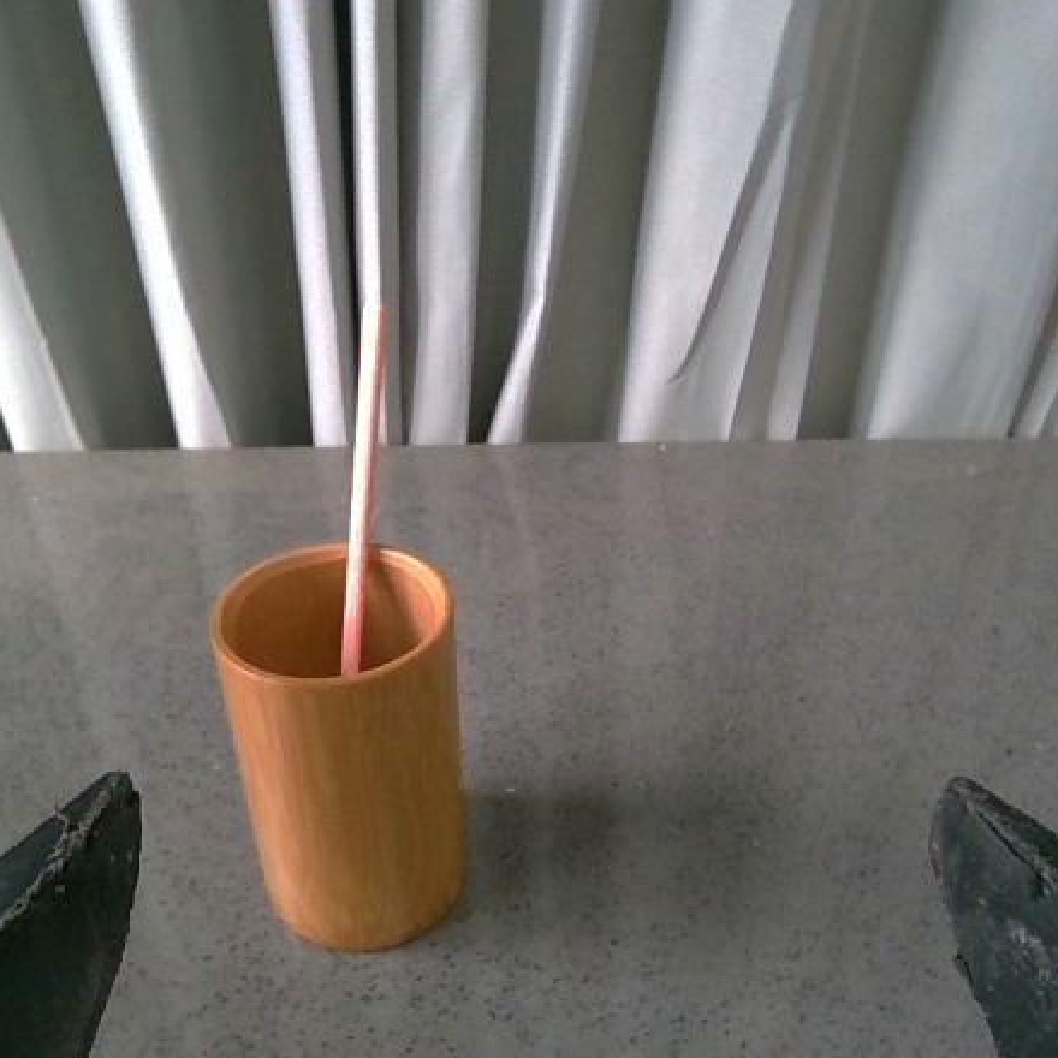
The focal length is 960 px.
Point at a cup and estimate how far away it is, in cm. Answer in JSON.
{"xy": [347, 758], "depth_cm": 30.2}
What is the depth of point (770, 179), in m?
0.583
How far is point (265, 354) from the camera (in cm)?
70.8
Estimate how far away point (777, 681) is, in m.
0.481
